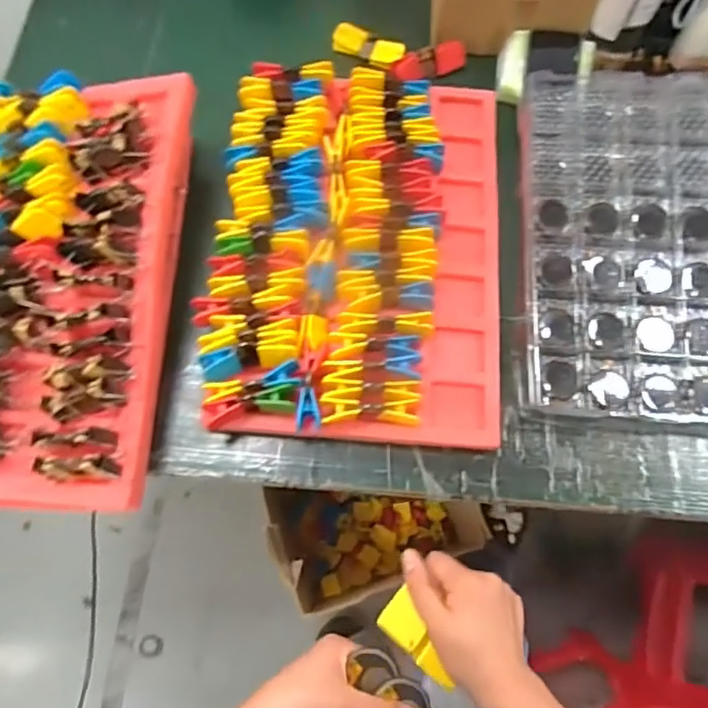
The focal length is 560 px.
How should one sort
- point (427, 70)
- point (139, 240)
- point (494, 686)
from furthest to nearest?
point (427, 70), point (139, 240), point (494, 686)

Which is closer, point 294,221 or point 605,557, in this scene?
point 294,221

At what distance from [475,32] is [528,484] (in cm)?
62.9

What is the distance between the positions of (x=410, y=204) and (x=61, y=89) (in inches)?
17.15

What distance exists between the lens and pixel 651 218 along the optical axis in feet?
2.259

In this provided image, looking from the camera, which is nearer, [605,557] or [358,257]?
[358,257]

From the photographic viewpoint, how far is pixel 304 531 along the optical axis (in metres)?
1.255

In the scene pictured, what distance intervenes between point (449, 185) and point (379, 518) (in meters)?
0.803

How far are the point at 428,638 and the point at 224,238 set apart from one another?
47.3 cm

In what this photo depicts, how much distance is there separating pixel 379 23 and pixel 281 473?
757mm

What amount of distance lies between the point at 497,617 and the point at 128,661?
1.124 meters

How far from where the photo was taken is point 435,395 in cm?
64.4

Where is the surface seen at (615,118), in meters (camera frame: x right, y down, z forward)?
(0.337, -0.304, 0.723)

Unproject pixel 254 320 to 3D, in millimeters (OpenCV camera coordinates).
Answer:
(-113, -38, 639)

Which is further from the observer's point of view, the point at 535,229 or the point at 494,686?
the point at 535,229

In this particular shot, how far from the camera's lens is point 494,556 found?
124.4 centimetres

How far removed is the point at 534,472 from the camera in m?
0.638

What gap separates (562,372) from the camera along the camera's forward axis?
2.121 ft

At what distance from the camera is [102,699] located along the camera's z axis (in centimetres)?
120.7

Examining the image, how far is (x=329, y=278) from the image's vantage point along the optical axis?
0.662 meters

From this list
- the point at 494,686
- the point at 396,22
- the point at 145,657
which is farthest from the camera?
the point at 145,657

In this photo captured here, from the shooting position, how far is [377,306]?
657 mm

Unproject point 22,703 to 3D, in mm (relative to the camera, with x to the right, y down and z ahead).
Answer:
(-720, 758, 1229)
